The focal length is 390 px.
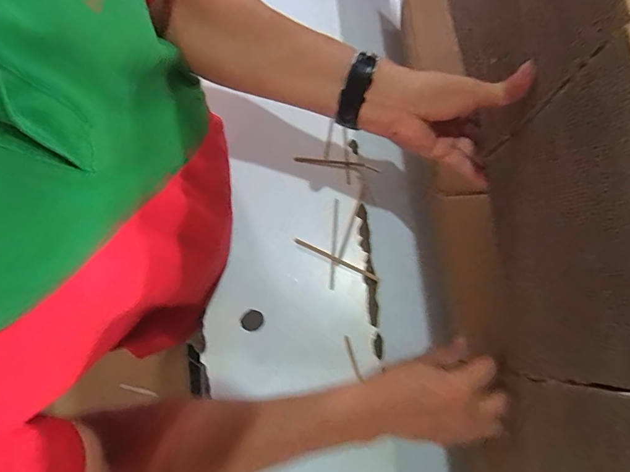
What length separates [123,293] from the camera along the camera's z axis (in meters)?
0.233

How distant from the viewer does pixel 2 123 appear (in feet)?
0.503

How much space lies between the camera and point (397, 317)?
1.555 ft

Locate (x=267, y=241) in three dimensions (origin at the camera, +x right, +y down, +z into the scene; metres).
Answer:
(-0.056, 0.007, 0.455)

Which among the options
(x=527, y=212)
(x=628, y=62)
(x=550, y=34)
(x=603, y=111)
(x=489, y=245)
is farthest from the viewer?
(x=489, y=245)

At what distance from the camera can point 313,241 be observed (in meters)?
0.456

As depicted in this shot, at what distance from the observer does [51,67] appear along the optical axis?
0.589ft

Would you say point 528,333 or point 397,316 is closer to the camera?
point 528,333

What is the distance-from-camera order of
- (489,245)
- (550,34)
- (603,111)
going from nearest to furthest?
1. (603,111)
2. (550,34)
3. (489,245)

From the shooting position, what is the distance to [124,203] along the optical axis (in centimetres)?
24.0

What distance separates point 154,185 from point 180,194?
3.0cm

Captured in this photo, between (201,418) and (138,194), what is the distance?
0.188 metres

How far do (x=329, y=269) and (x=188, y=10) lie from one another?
0.287m

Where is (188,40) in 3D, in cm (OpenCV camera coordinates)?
(-10.7, -16.6, 32.9)

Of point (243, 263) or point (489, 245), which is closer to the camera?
point (489, 245)

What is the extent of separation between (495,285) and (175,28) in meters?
0.383

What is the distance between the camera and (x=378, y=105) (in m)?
0.335

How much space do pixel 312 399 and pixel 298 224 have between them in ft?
0.634

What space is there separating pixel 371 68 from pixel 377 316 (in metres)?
0.258

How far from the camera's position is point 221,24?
1.037 feet

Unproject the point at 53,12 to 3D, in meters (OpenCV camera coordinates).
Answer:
(-0.119, -0.102, 0.176)

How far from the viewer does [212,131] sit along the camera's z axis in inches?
14.38
